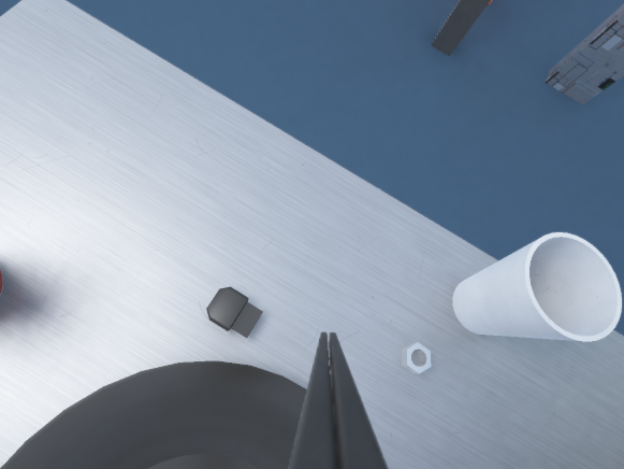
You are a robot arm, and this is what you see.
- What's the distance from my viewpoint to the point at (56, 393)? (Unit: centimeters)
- It's about 26.0 cm away.
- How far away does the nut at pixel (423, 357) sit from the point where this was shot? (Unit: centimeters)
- I'd say 31.2 cm.
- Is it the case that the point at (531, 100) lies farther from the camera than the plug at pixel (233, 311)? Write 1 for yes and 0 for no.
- 1
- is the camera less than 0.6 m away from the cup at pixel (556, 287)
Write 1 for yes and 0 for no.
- 1
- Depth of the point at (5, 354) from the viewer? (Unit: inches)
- Roughly 10.2 in.
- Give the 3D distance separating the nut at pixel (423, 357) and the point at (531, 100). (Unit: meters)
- The distance is about 1.709 m.
